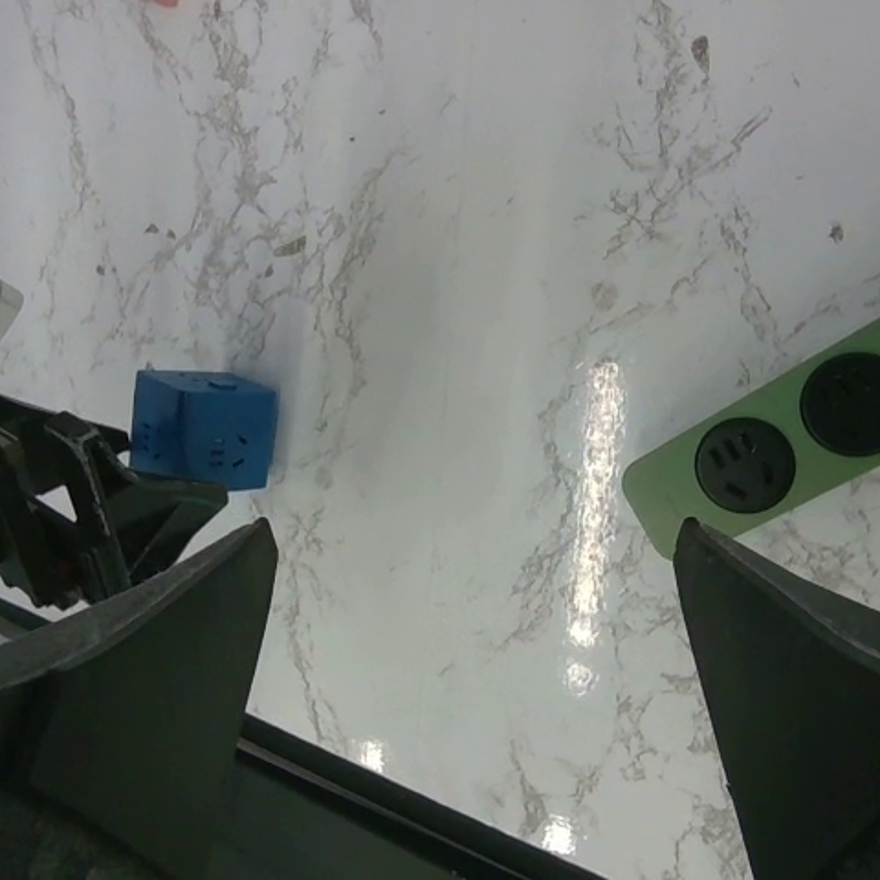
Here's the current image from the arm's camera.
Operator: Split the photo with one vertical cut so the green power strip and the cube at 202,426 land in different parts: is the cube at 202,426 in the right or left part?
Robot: Left.
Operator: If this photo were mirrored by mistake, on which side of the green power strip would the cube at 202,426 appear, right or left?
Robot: Right.
